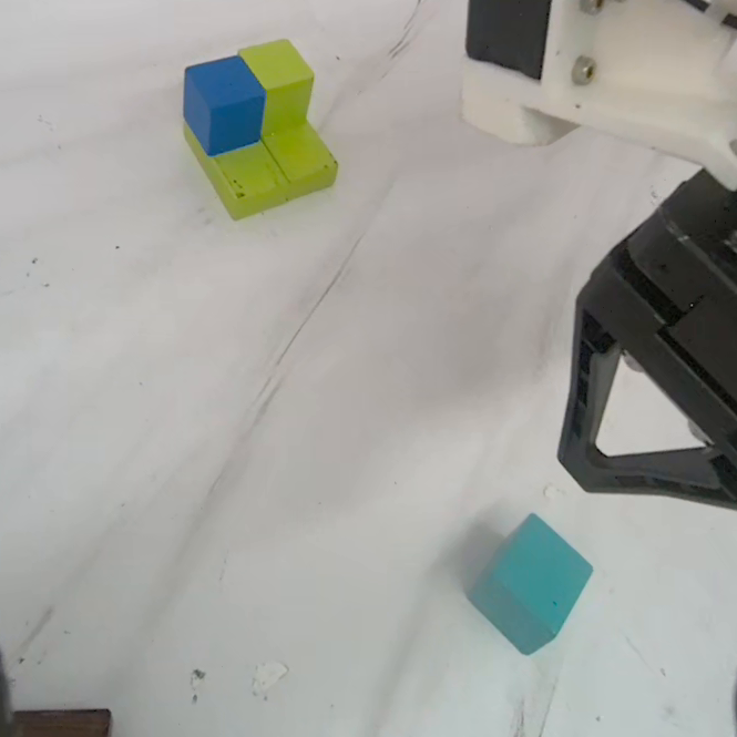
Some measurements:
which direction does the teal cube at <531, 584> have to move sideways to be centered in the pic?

left

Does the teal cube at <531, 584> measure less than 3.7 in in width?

yes

